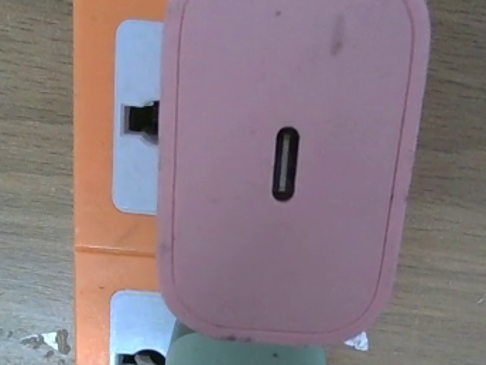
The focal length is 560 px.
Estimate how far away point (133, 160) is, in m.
0.10
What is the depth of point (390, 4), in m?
0.06
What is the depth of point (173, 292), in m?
0.06
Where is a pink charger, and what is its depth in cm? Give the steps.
Location: (294, 60)
Endpoints: (159, 133), (413, 154)
Apparent size = sqrt((413 - 159)^2 + (154 - 133)^2) = 255 px
Actual size ≈ 2.8 cm
Depth = focal length * actual size / apparent size = 560 * 2.8 / 255 = 6.1 cm
